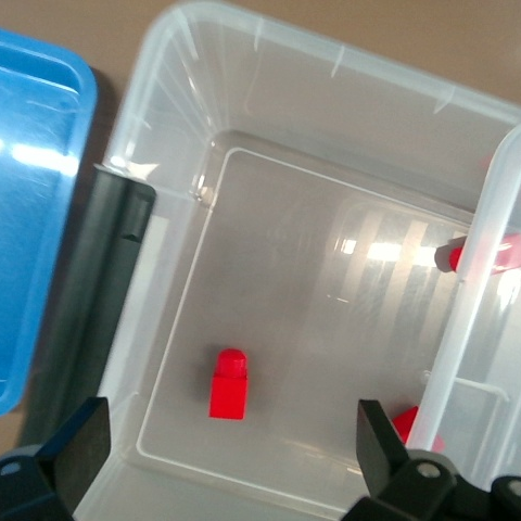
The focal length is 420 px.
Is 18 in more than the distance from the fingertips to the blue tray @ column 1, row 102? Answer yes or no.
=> yes
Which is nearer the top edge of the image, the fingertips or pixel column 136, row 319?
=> Pixel column 136, row 319.
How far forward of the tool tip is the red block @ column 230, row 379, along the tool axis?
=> Approx. 7.6 in.
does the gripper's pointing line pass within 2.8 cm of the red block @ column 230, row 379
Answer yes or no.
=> no
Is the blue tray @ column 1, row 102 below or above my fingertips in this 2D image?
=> Above.
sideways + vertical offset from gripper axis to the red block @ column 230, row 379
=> Left by 0.6 in, down by 2.1 in.
